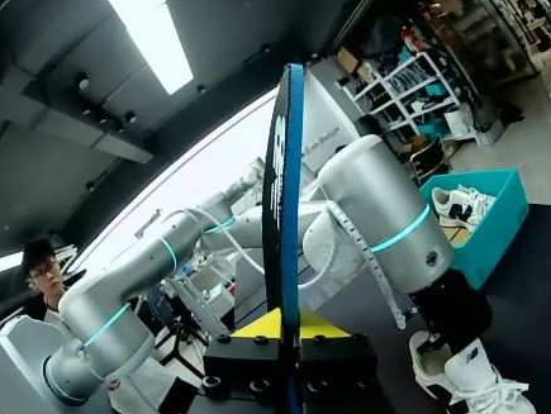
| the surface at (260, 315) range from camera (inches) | 50.0 |
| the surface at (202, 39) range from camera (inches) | 125.5 |
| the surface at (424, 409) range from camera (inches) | 12.5 |
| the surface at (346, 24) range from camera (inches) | 150.1 |
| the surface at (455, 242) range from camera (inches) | 25.7 |
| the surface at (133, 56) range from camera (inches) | 95.8 |
